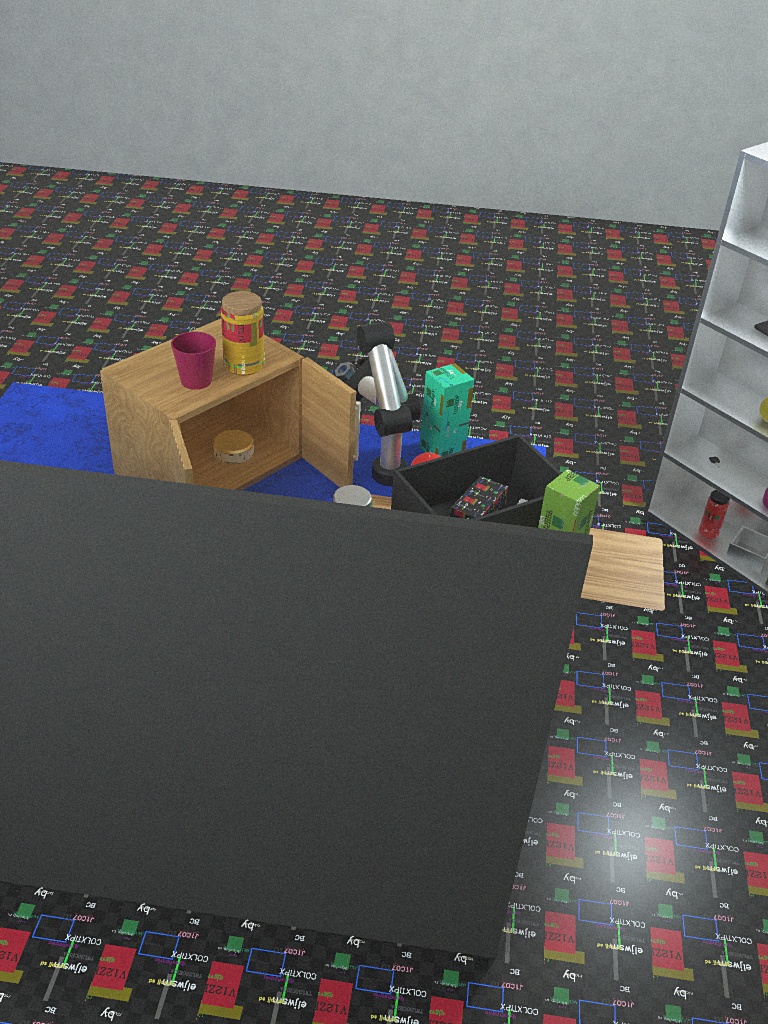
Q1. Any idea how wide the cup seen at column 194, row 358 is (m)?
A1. 0.07 meters

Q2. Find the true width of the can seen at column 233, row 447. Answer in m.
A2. 0.08 meters

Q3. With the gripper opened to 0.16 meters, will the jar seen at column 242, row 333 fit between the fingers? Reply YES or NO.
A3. YES

